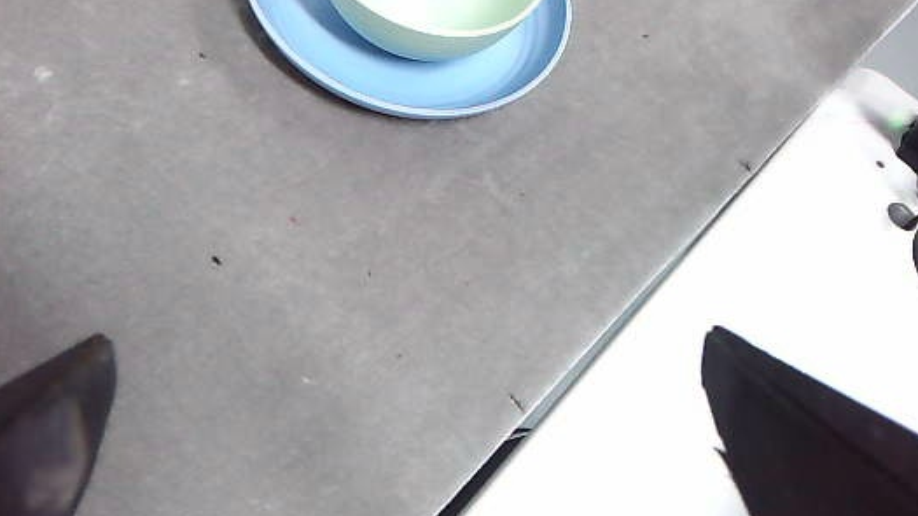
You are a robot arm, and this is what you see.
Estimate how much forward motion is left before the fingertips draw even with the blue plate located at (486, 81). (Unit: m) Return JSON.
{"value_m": 0.346}
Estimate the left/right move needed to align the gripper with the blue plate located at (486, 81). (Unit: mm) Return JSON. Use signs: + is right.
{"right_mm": 43}
